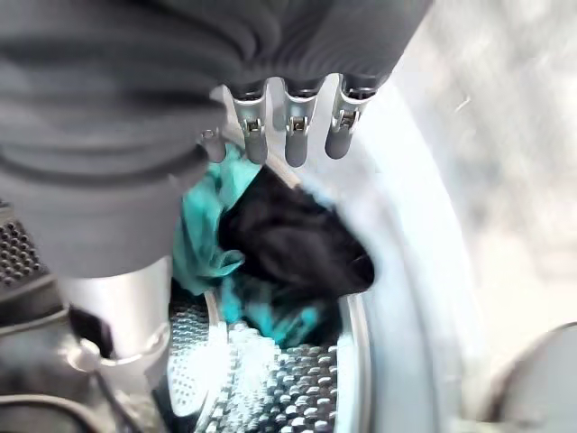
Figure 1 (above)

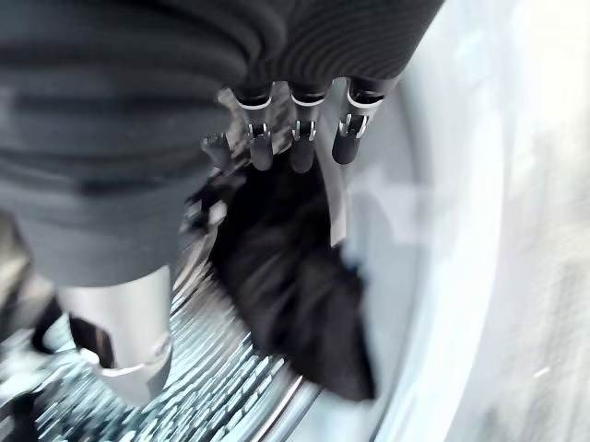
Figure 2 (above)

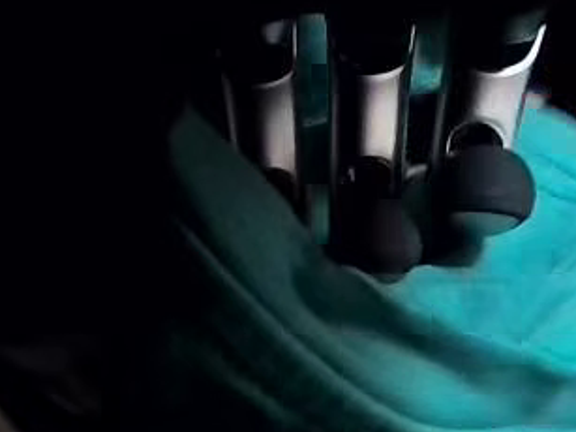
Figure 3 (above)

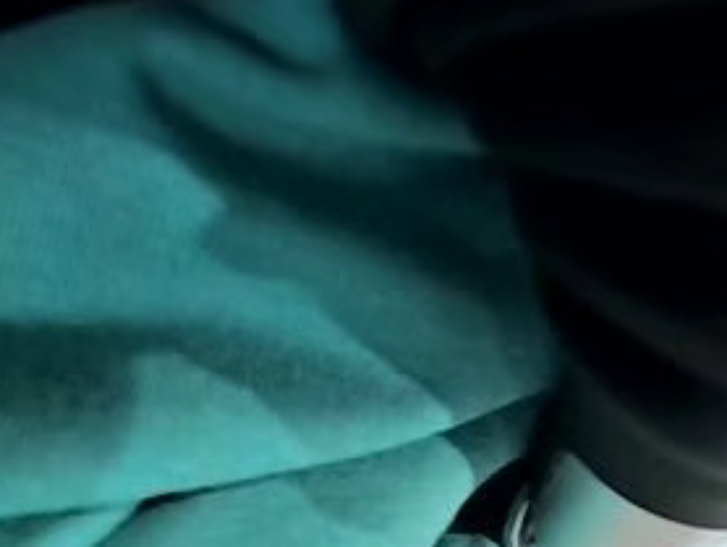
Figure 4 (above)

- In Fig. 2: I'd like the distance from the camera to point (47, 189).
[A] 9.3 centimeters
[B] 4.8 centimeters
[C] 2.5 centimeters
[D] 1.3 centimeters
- B
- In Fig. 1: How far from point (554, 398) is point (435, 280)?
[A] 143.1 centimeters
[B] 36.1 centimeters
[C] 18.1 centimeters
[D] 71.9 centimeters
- C
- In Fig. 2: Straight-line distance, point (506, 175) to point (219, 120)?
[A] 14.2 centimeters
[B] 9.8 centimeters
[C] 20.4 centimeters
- C
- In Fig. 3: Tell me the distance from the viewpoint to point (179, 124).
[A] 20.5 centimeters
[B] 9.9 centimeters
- B
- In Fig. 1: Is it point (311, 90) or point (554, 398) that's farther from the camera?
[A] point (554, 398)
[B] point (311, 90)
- A
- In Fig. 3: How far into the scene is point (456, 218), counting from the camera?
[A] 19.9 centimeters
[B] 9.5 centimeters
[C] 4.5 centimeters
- B
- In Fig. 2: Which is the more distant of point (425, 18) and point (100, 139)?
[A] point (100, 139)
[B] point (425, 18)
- B
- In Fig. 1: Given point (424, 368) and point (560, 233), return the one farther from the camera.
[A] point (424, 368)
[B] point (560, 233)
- B
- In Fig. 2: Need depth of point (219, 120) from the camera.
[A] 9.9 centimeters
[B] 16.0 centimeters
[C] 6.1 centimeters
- C
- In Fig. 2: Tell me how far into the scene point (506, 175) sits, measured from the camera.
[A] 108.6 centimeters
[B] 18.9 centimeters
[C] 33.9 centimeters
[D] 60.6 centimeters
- B
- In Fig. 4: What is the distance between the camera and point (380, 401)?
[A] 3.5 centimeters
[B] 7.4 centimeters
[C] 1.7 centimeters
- B
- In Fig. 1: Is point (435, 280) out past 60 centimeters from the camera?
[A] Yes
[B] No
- B
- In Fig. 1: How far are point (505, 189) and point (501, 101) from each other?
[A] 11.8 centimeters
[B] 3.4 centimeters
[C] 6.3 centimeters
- A
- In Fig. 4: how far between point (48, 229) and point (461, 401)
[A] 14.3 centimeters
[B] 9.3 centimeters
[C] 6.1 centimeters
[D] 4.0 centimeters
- D
